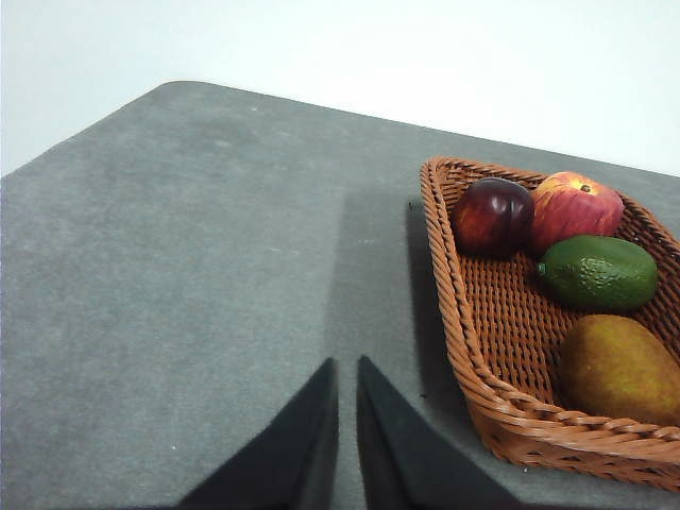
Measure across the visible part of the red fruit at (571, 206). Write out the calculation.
Real span ≈ 6.5 cm
Edges: (534, 216), (618, 195)
Span in pixels = √((618 - 534)² + (216 - 195)²) = 87 px
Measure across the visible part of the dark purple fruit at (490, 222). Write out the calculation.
Real span ≈ 6.3 cm
Edges: (486, 258), (497, 178)
Span in pixels = √((497 - 486)² + (258 - 178)²) = 81 px
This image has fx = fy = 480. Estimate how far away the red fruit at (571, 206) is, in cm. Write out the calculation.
Distance from the camera = focal length × real span / span in pixels = 480 × 6.5 / 87 = 35.9 cm
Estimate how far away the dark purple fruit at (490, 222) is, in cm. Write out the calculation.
Distance from the camera = focal length × real span / span in pixels = 480 × 6.3 / 81 = 37.3 cm
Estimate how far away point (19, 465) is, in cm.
20.0
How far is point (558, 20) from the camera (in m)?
0.63
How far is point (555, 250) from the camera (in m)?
0.35
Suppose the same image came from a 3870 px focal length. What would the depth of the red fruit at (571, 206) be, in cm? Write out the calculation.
Distance from the camera = focal length × real span / span in pixels = 3870 × 6.5 / 87 = 289.1 cm
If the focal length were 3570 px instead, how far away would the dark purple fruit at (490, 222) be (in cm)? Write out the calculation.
Distance from the camera = focal length × real span / span in pixels = 3570 × 6.3 / 81 = 277.7 cm
